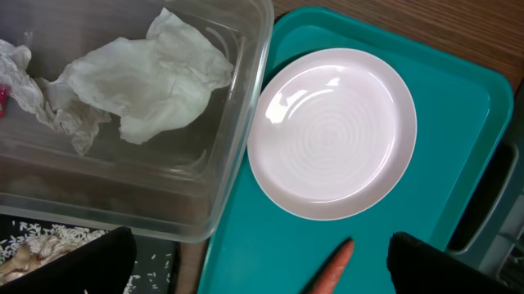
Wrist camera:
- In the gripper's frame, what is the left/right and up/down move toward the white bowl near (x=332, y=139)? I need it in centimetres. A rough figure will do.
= right: 8 / down: 5
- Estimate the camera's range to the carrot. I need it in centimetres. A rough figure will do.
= 33
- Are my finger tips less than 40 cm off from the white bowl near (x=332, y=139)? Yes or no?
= Yes
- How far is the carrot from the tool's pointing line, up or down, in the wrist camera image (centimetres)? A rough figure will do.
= down: 22
